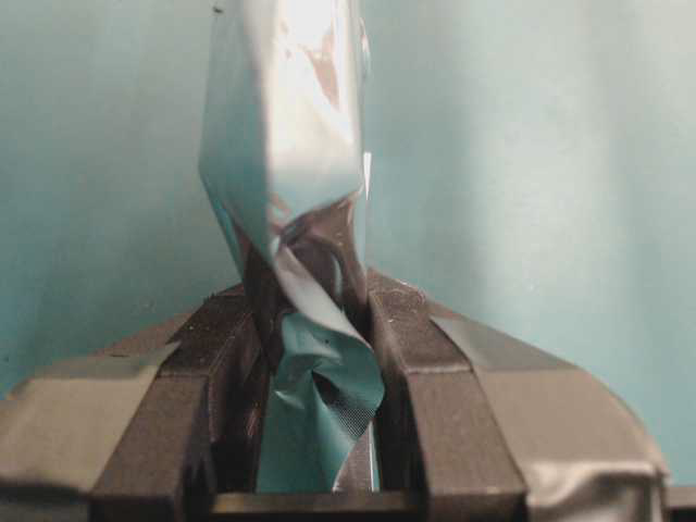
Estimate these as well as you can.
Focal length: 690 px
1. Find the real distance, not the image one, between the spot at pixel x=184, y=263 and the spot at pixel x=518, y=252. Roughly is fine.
About 9 centimeters.
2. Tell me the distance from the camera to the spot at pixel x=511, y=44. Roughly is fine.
About 20 centimeters.
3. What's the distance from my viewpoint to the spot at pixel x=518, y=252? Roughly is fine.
About 19 centimeters.
